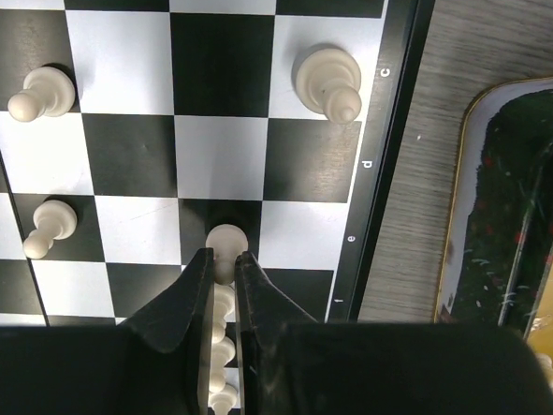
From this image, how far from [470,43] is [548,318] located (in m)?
0.143

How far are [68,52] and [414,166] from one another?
133 mm

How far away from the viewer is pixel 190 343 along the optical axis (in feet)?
0.206

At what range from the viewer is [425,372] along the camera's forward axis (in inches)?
1.28

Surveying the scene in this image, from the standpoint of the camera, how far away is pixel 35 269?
0.160 m

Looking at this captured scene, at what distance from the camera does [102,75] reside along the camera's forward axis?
12.5 cm

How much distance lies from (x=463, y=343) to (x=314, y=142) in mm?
112

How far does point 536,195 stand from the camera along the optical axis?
4.90 inches

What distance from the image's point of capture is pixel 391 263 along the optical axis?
0.632 ft

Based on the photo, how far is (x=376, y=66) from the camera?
0.430ft

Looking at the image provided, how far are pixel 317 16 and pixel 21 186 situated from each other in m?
0.119

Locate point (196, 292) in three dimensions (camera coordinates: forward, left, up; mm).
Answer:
(96, 19, -21)

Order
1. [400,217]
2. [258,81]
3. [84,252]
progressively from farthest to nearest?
1. [400,217]
2. [84,252]
3. [258,81]

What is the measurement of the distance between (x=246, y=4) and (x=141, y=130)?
53 mm

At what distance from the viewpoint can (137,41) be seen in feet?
0.396

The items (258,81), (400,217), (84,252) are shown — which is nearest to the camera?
(258,81)

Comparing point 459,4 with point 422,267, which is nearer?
point 459,4

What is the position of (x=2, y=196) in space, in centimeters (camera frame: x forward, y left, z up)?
(14.2, 10.4, 0.4)

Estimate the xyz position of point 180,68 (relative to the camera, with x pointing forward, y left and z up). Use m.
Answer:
(0.126, 0.031, 0.044)

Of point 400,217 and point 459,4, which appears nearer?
point 459,4

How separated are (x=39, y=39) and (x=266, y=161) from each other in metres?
0.082

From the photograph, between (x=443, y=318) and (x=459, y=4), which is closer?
(x=459, y=4)

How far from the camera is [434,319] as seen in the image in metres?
0.210
